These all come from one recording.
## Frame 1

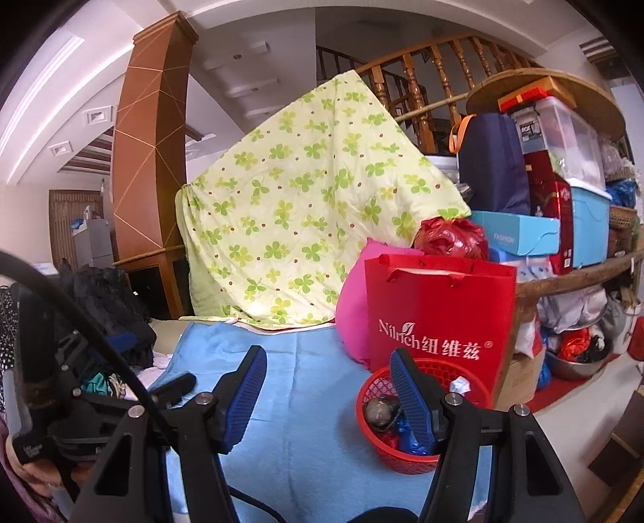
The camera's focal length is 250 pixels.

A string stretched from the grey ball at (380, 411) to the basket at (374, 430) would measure 3.6 cm.
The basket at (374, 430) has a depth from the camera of 33.9 cm.
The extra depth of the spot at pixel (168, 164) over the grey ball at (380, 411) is 76.4 cm.
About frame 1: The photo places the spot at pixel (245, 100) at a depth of 282.9 cm.
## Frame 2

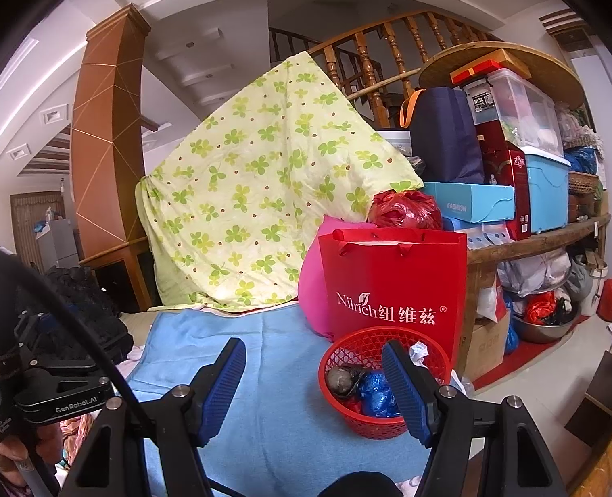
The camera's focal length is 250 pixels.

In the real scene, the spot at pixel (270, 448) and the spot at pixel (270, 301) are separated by 79.6 cm, point to point.
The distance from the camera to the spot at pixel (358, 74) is 248.0 cm.
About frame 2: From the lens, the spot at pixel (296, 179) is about 106.9 cm away.
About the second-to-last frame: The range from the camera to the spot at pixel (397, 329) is 52.4 cm.
